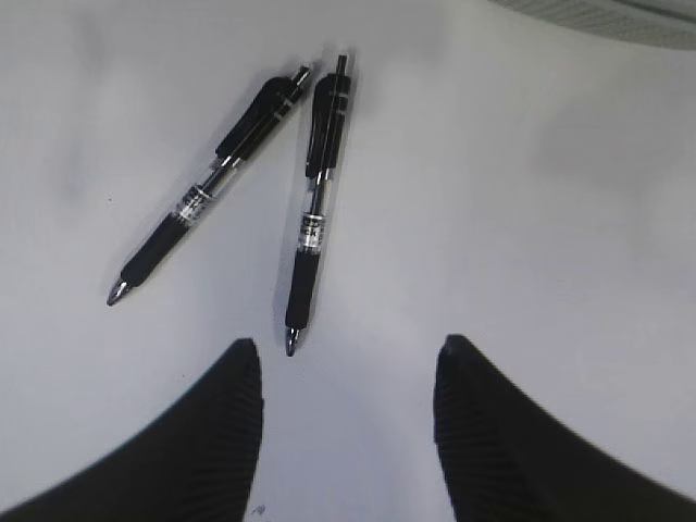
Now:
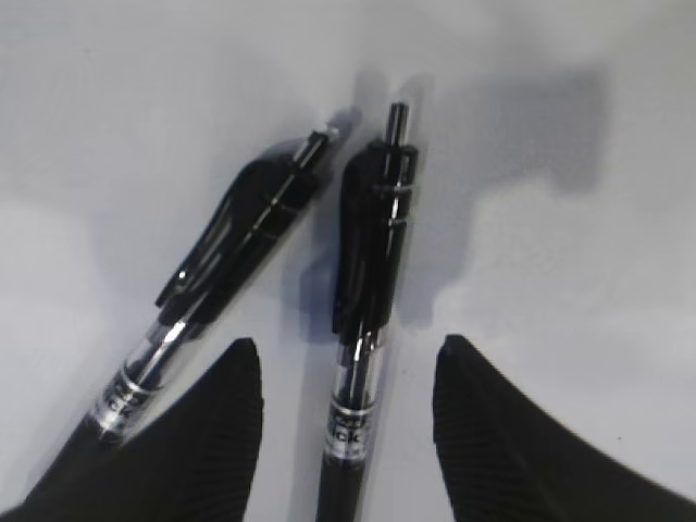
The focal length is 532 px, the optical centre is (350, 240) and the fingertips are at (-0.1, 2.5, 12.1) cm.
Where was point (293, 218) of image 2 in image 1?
[290, 108]
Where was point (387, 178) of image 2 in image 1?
[336, 88]
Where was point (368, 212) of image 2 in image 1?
[326, 106]
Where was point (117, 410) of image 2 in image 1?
[191, 205]
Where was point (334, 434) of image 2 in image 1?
[303, 232]
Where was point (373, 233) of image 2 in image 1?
[328, 116]
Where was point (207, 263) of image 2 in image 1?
[244, 129]
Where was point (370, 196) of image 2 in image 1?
[327, 97]
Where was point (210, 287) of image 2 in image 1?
[246, 141]
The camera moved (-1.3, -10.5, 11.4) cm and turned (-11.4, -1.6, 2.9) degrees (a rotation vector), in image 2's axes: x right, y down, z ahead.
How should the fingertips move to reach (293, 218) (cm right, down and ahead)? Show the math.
In image 1: (290, 108)
Lens distortion: small
Corrected for the turn = (290, 108) rotated by (11.4, 1.6, -2.9) degrees = (291, -8)
Parallax in y = -8 - 218 = -226 px
Pixels from centre = -8 - 240 = -248 px
Depth = (focal length * move down - pixels from centre * move ahead) / parallax = (532 * (-10.5) - (-248) * 11.4) / (-226) = (-5586 - (-2827.2)) / (-226) = -2758.8 / (-226) = 12.2 cm
Right of the camera = (x - centre x) * depth / focal length = (293 - 350) * 12.2 / 532 = -1.3 cm
Down from the camera = (y - centre y) * depth / focal length = (218 - 240) * 12.2 / 532 = -0.5 cm
Offset = (right, down, depth) - fingertips = (-1.3, -0.5, 12.2) - (-0.1, 2.5, 12.1) = (-1.2, -3.0, 0.1) cm
Between the fingers? no
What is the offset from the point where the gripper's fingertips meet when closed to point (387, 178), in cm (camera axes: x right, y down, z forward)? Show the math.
In image 1: (336, 88)
Lens distortion: small
Corrected for the turn = (336, 88) rotated by (11.4, 1.6, -2.9) degrees = (339, -34)
Parallax in y = -34 - 178 = -212 px
Pixels from centre = -34 - 240 = -274 px
Depth = (focal length * move down - pixels from centre * move ahead) / parallax = (532 * (-10.5) - (-274) * 11.4) / (-212) = (-5586 - (-3123.6)) / (-212) = -2462.4 / (-212) = 11.6 cm
Right of the camera = (x - centre x) * depth / focal length = (387 - 350) * 11.6 / 532 = 0.8 cm
Down from the camera = (y - centre y) * depth / focal length = (178 - 240) * 11.6 / 532 = -1.4 cm
Offset = (right, down, depth) - fingertips = (0.8, -1.4, 11.6) - (-0.1, 2.5, 12.1) = (0.9, -3.9, -0.5) cm
Between the fingers? no
